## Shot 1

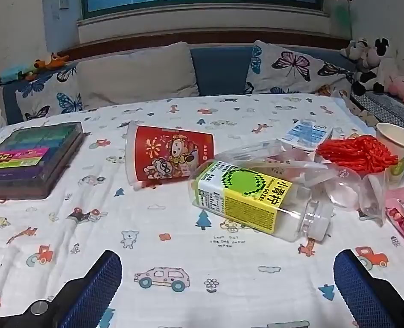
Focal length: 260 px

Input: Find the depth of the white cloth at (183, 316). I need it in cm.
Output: 20.1
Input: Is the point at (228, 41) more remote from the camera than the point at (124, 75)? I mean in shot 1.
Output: Yes
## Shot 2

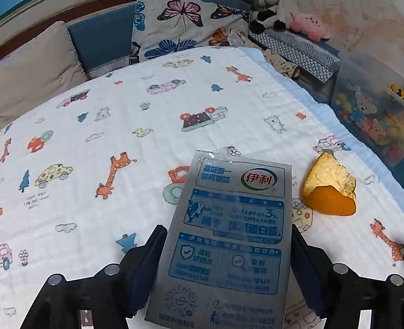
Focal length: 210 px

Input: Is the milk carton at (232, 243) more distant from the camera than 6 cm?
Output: Yes
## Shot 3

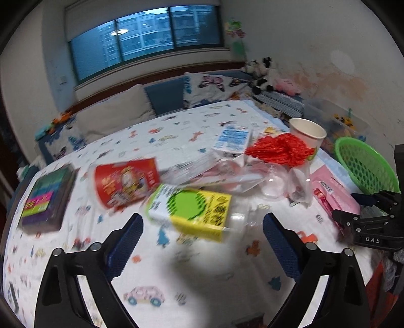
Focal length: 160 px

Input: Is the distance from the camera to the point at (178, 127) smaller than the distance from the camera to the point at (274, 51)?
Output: Yes
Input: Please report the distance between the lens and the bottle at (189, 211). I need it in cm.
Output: 17.7
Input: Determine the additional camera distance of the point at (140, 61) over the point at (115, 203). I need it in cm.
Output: 118.1
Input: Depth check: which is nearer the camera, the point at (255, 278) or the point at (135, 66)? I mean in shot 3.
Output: point at (255, 278)
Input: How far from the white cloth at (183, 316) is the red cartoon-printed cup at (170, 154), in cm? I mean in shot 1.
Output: 19.9
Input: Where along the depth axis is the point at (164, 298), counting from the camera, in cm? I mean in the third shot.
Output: 13.4
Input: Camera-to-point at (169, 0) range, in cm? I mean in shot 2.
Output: 75.4
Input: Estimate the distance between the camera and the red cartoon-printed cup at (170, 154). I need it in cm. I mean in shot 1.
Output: 33.8
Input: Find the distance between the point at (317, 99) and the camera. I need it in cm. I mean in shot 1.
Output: 66.5
